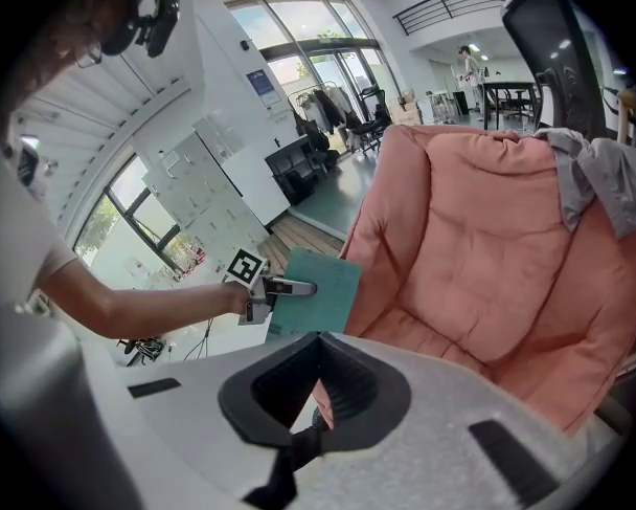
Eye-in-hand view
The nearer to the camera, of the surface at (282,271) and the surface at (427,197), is the surface at (427,197).
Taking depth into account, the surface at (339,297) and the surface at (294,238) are 139.1 cm apart.
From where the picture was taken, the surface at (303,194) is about 215.5 cm away.
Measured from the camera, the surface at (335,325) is 35.7 cm away.
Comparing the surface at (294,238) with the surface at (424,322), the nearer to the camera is the surface at (424,322).
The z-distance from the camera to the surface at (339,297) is 35.7 cm.
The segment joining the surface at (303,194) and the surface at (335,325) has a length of 208.7 cm.
